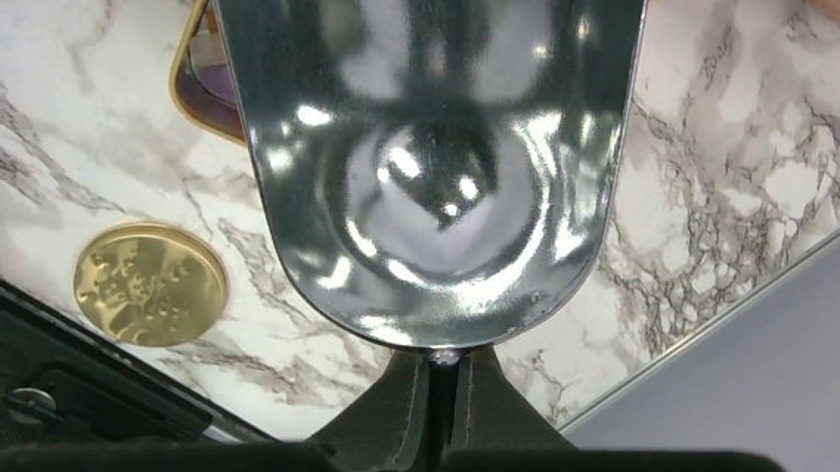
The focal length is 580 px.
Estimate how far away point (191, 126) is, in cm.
31.5
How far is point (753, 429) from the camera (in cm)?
48.0
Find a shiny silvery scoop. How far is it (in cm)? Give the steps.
Pixel: (431, 59)
Edges: (245, 128), (622, 128)
Apparent size = 622 - 245 = 377 px
True size ≈ 6.2 cm
Distance from the camera = focal length · true size / apparent size = 580 · 6.2 / 377 = 9.5 cm
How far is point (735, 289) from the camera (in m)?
0.49
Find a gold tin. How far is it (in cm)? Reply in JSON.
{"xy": [149, 285], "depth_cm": 34.7}
